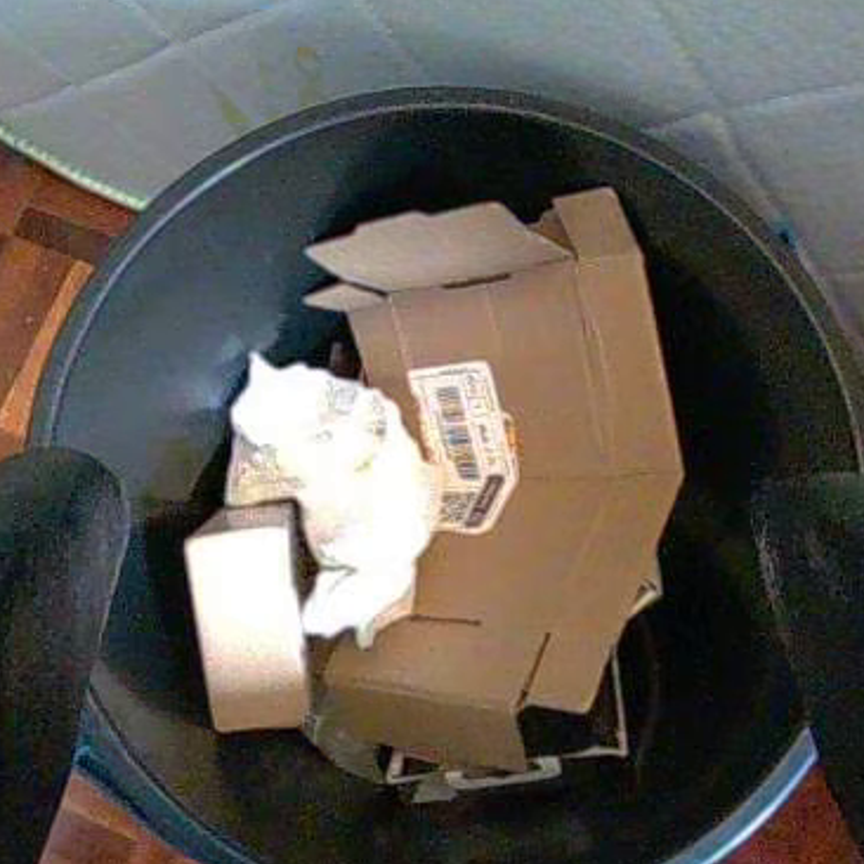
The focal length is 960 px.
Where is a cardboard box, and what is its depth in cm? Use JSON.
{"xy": [508, 334], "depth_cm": 44.1}
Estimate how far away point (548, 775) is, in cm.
40.7
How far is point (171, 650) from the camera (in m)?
0.396
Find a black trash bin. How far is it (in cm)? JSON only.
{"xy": [208, 275], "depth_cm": 39.1}
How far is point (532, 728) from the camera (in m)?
0.382
